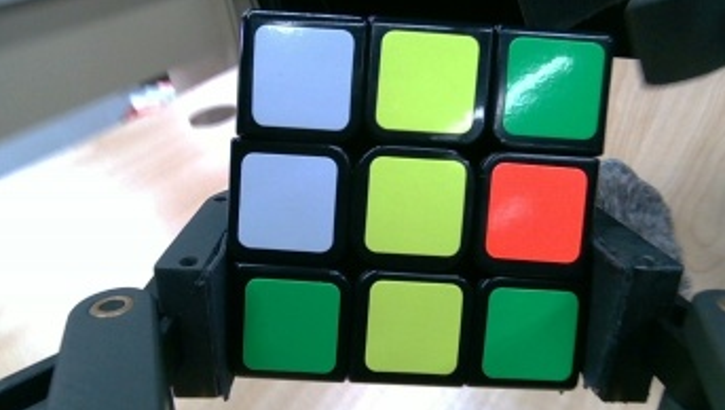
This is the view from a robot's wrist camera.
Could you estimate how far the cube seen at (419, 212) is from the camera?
0.079 meters.
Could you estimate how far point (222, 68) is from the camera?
1.783 meters.
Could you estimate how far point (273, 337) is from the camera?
0.082 meters.
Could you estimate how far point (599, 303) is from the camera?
0.078 meters.
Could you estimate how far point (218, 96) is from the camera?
0.475 meters.
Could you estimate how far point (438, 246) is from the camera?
0.080 meters.
